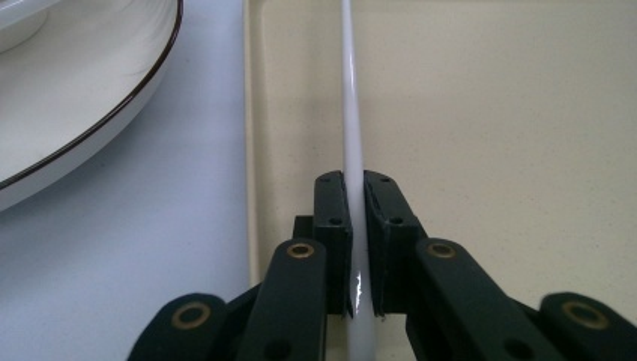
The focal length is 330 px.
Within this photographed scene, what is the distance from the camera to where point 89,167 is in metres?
0.117

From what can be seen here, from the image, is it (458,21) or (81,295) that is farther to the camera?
(458,21)

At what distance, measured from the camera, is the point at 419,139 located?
5.33 inches

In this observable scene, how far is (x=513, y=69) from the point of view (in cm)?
16.4

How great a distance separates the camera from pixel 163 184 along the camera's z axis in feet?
0.382

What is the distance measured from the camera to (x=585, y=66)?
6.72 inches

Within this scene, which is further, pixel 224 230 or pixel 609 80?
pixel 609 80

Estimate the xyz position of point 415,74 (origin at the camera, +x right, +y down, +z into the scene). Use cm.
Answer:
(4.6, -5.1, 15.6)

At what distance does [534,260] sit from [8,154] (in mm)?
185

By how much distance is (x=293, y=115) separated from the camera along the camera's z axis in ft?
0.445

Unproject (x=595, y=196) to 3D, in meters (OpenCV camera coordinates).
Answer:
(0.111, 0.006, 0.129)

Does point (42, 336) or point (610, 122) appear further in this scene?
point (610, 122)

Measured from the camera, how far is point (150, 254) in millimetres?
104

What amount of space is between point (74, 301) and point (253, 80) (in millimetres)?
99

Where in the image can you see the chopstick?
(350, 91)

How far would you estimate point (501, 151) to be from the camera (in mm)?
137

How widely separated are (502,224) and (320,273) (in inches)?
3.43

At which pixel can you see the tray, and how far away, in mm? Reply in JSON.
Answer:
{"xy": [489, 113], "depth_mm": 147}

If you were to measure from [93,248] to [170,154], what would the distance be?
40 mm
